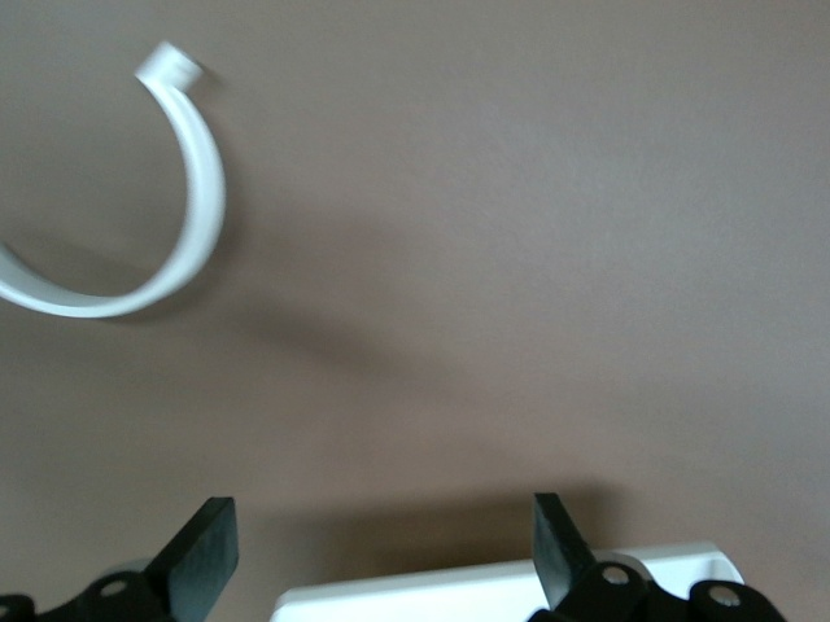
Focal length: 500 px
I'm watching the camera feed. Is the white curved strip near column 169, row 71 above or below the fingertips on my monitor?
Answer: In the photo, the white curved strip near column 169, row 71 is above the fingertips.
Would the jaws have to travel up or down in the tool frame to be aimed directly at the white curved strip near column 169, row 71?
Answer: Move up.
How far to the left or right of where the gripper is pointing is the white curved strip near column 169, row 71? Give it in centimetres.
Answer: Close to 12.7 centimetres left.
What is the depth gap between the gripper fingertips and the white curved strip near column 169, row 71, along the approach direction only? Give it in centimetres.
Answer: About 12.5 centimetres, forward only.
